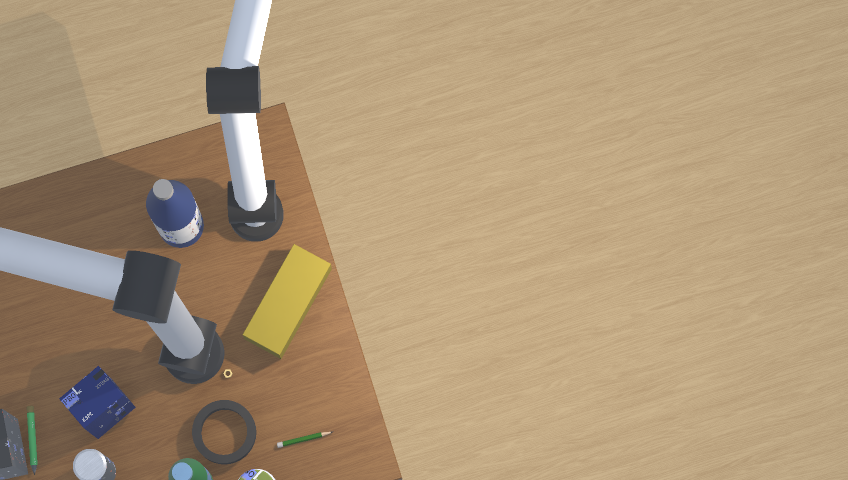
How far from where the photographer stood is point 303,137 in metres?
4.615

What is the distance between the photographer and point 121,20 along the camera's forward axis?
465.6cm

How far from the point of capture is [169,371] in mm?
3817

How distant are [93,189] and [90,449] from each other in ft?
1.525

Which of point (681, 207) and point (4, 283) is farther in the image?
point (681, 207)

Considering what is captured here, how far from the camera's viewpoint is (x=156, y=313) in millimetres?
3158

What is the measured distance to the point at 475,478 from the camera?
4497 mm

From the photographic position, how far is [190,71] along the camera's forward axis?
463.8 cm

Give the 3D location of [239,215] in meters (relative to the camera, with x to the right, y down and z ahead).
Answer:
(-0.296, -0.039, 3.758)

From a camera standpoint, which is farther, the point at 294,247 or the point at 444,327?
the point at 444,327

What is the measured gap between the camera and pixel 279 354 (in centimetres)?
380.2

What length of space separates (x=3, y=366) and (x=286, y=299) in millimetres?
480

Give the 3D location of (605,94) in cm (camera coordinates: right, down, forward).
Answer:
(35.9, -28.8, 463.6)

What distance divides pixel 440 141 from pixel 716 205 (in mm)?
556

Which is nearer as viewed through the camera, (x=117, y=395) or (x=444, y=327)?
(x=117, y=395)

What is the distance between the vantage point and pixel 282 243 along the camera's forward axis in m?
3.889

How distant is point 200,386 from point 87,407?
0.243 metres
